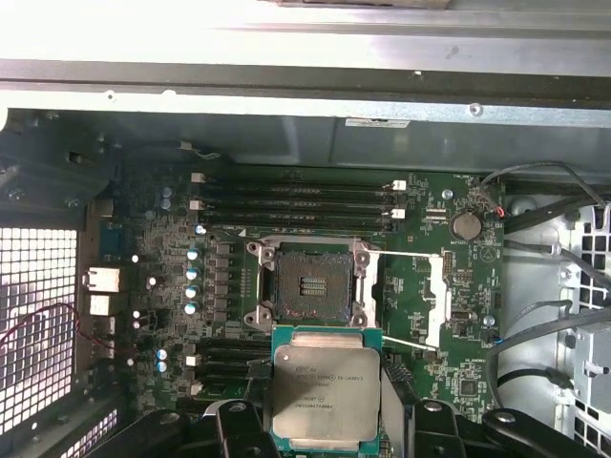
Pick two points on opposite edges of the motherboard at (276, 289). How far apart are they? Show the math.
Real size ~ 28.4 cm
Edge pixels: (130, 287), (500, 293)
Size in pixels = sqrt((500 - 130)**2 + (293 - 287)**2) = 370 px
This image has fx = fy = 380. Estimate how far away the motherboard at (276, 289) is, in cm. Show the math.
Depth = focal length * real size / size in pixels = 380 * 28.4 / 370 = 29.2 cm
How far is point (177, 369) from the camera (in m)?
0.29
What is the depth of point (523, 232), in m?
0.30
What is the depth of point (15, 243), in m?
0.21
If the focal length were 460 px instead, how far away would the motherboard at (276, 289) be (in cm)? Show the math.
Depth = focal length * real size / size in pixels = 460 * 28.4 / 370 = 35.3 cm
